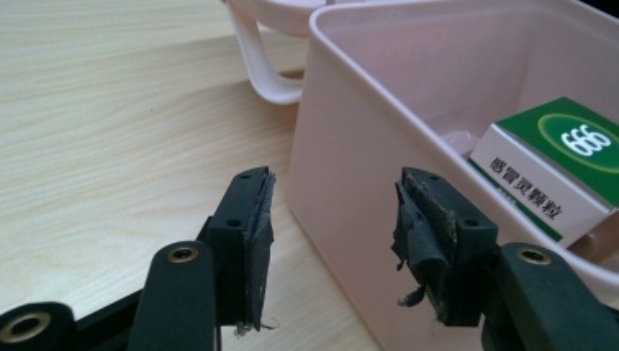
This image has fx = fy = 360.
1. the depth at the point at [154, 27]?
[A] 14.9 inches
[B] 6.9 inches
A
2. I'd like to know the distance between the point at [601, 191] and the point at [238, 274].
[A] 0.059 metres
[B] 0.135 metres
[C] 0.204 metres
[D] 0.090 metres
C
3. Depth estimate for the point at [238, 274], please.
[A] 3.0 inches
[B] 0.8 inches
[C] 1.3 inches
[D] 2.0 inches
A
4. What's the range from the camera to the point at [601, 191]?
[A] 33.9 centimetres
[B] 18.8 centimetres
B
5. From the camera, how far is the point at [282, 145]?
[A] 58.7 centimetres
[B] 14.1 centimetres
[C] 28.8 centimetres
C
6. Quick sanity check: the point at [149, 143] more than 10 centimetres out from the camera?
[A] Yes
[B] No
A
